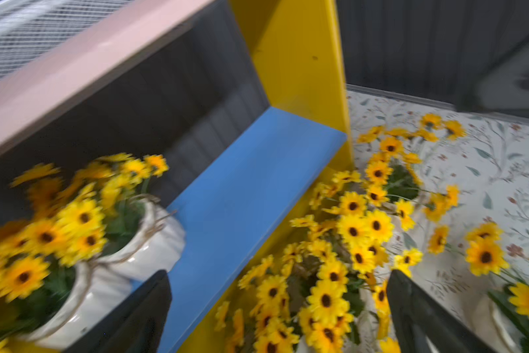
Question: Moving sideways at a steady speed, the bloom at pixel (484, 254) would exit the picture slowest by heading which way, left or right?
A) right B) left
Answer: B

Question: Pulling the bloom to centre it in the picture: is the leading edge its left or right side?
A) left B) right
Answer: A

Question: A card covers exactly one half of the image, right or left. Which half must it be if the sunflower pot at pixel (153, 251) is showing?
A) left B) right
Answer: B

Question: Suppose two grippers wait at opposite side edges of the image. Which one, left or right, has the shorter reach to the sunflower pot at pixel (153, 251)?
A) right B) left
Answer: B

